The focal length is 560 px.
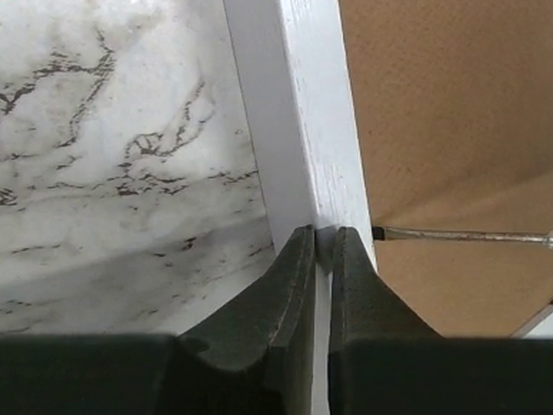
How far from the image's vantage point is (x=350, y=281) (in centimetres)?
10.4

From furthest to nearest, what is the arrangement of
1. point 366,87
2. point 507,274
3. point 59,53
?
point 507,274
point 366,87
point 59,53

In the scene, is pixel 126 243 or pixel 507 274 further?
pixel 507 274

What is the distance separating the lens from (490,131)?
0.602 ft

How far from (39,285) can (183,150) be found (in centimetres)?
4.6

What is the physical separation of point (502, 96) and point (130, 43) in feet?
0.400

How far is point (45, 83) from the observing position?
0.128 meters

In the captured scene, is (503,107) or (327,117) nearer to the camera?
(327,117)

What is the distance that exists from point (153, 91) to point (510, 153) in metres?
0.125

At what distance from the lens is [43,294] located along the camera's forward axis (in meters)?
0.138

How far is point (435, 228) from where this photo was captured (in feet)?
0.580

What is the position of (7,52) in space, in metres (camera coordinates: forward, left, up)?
(0.123, 0.056, 0.033)

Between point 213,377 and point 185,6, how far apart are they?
117mm

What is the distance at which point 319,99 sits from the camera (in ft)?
0.449

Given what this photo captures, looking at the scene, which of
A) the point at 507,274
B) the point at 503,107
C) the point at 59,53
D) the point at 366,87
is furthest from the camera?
the point at 507,274

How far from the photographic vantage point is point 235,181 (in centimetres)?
15.9

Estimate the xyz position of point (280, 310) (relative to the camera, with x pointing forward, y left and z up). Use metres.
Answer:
(0.092, -0.001, -0.016)

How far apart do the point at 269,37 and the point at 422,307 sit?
100mm

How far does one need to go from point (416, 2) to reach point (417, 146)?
0.042 meters

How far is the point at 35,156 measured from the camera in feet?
0.429

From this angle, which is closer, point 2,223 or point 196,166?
point 2,223

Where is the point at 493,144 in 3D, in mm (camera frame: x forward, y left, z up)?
(185, -75, 22)

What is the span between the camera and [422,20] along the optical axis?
15.8 cm
